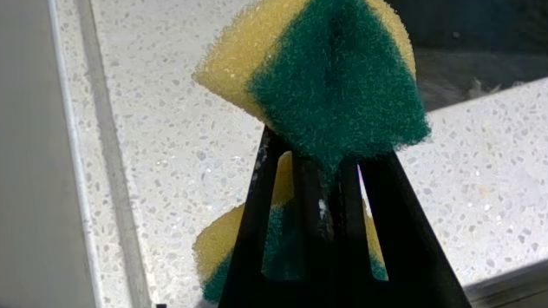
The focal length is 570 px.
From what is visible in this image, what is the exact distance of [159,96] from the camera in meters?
0.340

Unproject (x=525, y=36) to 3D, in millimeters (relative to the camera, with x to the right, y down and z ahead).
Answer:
(281, -132, 624)

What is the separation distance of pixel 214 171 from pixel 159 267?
6.0 cm

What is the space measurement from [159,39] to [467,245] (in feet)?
0.725

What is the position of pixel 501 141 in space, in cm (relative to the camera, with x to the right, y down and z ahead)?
(12.9, -0.7, 32.0)

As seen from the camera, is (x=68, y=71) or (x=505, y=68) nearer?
(x=68, y=71)

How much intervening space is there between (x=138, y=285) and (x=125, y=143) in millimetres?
84

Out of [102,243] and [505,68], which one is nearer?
[102,243]

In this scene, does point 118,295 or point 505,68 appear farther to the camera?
point 505,68

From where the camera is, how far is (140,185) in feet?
1.038

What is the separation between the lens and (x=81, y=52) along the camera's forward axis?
1.127 ft

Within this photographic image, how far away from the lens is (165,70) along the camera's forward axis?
348 millimetres

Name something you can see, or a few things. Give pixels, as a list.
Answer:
- sponge (321, 62)

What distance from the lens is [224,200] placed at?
0.307 metres

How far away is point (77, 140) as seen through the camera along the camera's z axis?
0.320 meters

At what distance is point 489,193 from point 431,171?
0.108ft

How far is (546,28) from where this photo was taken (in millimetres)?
629

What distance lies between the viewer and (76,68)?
1.114 ft
